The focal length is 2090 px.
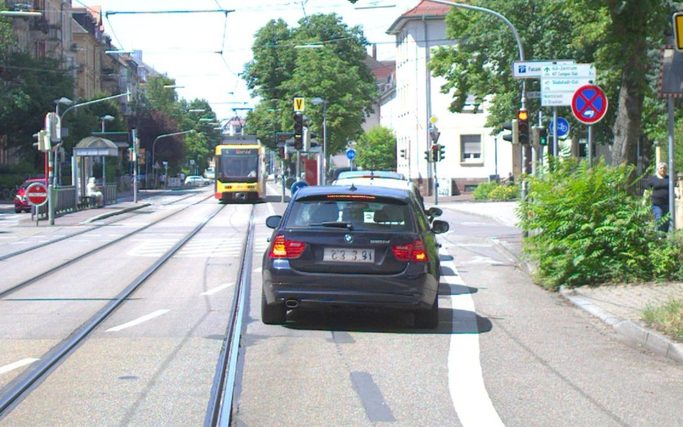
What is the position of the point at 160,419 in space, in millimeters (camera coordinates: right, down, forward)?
(-1116, 1263, 12856)

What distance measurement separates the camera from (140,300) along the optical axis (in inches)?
991

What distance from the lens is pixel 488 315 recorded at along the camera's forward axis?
76.2 feet

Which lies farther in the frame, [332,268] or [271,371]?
[332,268]

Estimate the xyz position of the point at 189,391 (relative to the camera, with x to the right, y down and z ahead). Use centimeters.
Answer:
(-106, 124, 1458)

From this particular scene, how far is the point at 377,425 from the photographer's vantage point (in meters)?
12.8

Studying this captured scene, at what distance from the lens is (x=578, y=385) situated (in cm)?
1571

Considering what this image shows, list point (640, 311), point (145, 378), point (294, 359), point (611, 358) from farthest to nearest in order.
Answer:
point (640, 311)
point (611, 358)
point (294, 359)
point (145, 378)

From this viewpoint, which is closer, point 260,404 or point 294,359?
point 260,404

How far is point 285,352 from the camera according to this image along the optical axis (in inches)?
700

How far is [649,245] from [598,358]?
11.1m

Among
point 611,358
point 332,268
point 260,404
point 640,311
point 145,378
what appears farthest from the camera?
point 640,311

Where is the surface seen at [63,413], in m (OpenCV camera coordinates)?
(-1.76, 1.26, 13.22)

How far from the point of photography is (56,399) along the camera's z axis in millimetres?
13993

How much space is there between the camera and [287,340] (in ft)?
63.0

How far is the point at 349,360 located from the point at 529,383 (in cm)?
205

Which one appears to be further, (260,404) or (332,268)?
(332,268)

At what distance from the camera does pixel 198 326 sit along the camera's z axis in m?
20.8

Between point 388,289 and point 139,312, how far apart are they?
13.4 feet

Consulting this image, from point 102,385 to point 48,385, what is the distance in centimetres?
53

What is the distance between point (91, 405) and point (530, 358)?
5.37m

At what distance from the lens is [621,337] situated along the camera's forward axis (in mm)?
20575

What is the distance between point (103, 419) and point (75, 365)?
3.85m
